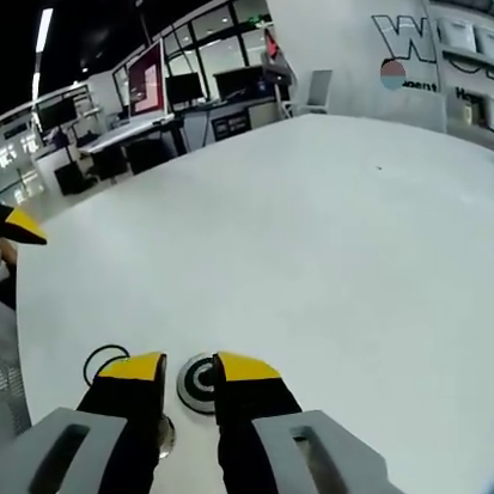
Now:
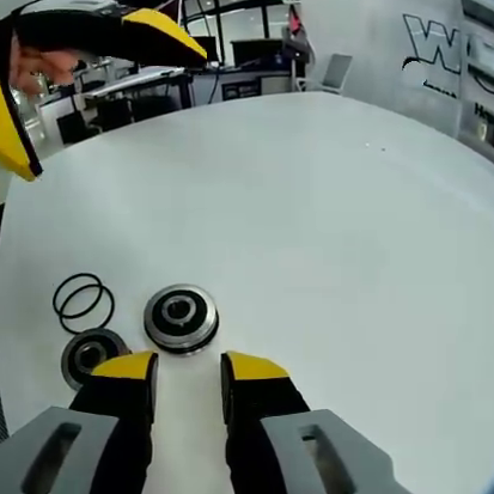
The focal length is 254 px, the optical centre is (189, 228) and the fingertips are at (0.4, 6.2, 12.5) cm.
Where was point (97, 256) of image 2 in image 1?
[117, 317]
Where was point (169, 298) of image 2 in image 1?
[198, 367]
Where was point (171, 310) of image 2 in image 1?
[202, 378]
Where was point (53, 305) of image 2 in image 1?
[84, 378]
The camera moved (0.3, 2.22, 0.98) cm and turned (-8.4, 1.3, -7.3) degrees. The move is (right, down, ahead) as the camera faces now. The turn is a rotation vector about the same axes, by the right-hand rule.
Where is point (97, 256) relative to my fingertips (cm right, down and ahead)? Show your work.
Same point in image 1: (117, 317)
Lens distortion: too large to triangulate
Depth ≈ 21.0 cm
Right of the camera ≈ -8.0 cm
Down from the camera ≈ 2.4 cm
From the fingertips = (right, down, depth) - fingertips = (-8.0, 2.4, 21.0) - (0.4, 6.2, 12.5) = (-8.4, -3.8, 8.5) cm
Would the fingertips close on that exact spot? no
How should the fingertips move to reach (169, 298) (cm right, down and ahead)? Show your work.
Same point in image 1: (198, 367)
Lens distortion: too large to triangulate
Depth ≈ 14.5 cm
Right of the camera = (x - centre x) · depth / focal length = (169 - 189) · 14.5 / 254 = -1.1 cm
Down from the camera = (y - centre y) · depth / focal length = (298 - 228) · 14.5 / 254 = 4.0 cm
From the fingertips = (right, down, depth) - fingertips = (-1.1, 4.0, 14.5) - (0.4, 6.2, 12.5) = (-1.5, -2.2, 2.0) cm
Would the fingertips close on that exact spot? no
